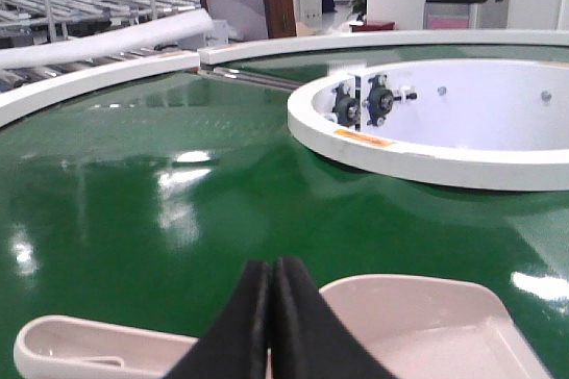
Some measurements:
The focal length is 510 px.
[request] In the end effector frame, what up/down move lines me up with the dustpan @ 440,345?
A. up: 166 millimeters B. down: 166 millimeters
[reply] B.
[request] Project the fingertip-to-dustpan @ 440,345 vector onto the approach axis: how long is it?
A. 37 millimeters B. 17 millimeters C. 80 millimeters D. 173 millimeters
[reply] D.
[request] Does the dustpan @ 440,345 appear on the left or right relative to the tool tip?
A. right B. left
[reply] A.
